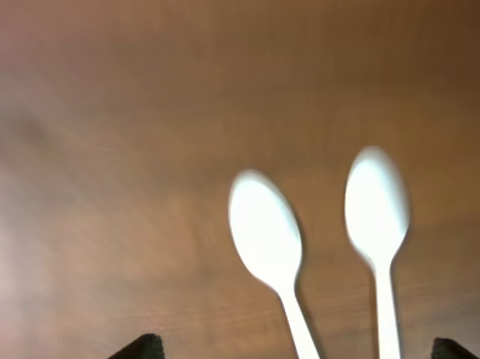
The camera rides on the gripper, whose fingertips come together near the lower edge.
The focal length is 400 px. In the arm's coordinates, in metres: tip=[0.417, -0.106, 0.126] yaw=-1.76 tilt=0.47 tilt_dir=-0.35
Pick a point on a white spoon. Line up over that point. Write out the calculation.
White spoon: at (265, 232)
Going straight down, the gripper lands at: (278, 279)
Offset right in the image ≈ -0.007 m
Offset up in the image ≈ 0.026 m
Image right, in the arm's axes = (cos(yaw), sin(yaw)) = (cos(-1.76), sin(-1.76)) = (-0.188, -0.982)
Image up, in the arm's axes = (-sin(yaw), cos(yaw)) = (0.982, -0.188)
Move = offset right × image right + offset up × image up = -0.007 × (-0.188, -0.982) + 0.026 × (0.982, -0.188) = (0.027, 0.002) m
Target = tip + move = (0.417, -0.106) + (0.027, 0.002) = (0.444, -0.104) m
Distance to move = √(0.027² + 0.002²) = 0.027 m
Lined up before moving (within 0.02 m)? 0.027 ≥ 0.02, so no
